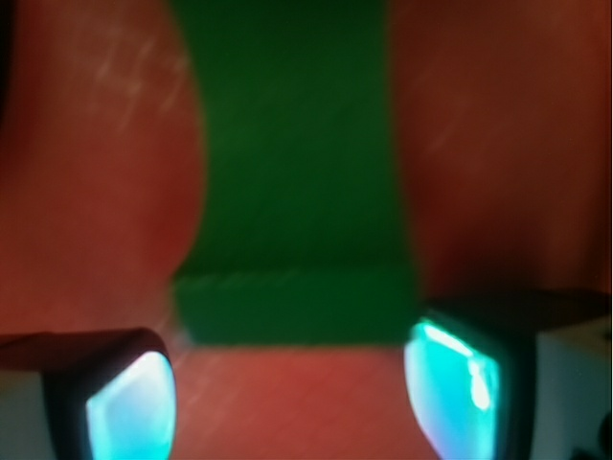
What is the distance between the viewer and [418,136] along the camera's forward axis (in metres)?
0.062

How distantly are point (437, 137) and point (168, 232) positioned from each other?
0.061 metres

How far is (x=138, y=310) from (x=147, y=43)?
62 mm

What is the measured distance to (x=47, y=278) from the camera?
0.268ft

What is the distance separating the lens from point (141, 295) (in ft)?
0.257

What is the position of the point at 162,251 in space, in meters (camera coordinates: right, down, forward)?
(-0.030, 0.004, 0.074)

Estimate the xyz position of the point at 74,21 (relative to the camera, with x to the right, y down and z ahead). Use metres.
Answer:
(-0.047, -0.046, 0.062)

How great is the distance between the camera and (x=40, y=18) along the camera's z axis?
0.061m

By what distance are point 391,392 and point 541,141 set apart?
0.212 feet

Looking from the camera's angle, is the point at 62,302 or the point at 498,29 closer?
the point at 498,29

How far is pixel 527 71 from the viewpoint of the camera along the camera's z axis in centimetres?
5.6

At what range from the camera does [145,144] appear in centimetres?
6.8

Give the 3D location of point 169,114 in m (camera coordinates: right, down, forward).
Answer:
(-0.026, -0.025, 0.066)

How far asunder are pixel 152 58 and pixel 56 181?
0.038 meters

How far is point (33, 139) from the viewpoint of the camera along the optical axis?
7.1cm

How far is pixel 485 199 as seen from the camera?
0.063 m

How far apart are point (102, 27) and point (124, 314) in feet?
0.222

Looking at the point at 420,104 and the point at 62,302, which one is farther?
the point at 62,302

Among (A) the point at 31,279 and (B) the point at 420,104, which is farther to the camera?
(A) the point at 31,279

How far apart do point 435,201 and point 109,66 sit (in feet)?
0.245

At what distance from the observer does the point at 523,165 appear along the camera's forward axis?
0.199 ft
